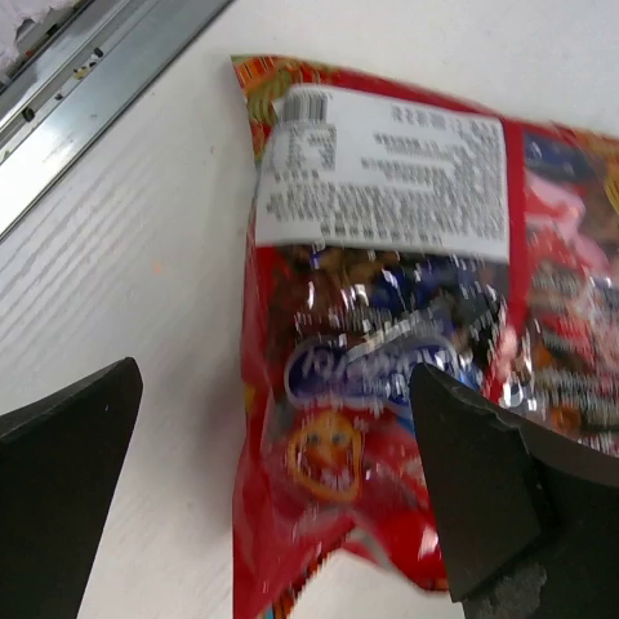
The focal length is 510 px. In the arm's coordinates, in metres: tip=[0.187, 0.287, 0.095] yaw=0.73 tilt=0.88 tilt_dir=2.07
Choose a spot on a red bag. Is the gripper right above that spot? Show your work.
Red bag: pixel (470, 241)
Going straight down, the gripper lands at: (245, 356)
Offset right in the image ~ 0.078 m
Offset up in the image ~ 0.044 m
Image right, in the arm's axes = (cos(yaw), sin(yaw)) = (cos(0.73), sin(0.73)) = (0.745, 0.667)
Image up, in the arm's axes = (-sin(yaw), cos(yaw)) = (-0.667, 0.745)
Move = offset right * image right + offset up * image up = 0.078 * (0.745, 0.667) + 0.044 * (-0.667, 0.745) = (0.029, 0.085) m
Target = tip + move = (0.187, 0.287) + (0.029, 0.085) = (0.216, 0.372) m
Distance to move = sqrt(0.029**2 + 0.085**2) = 0.090 m
Lined up (within 0.02 m)? 0.090 >= 0.02, so no
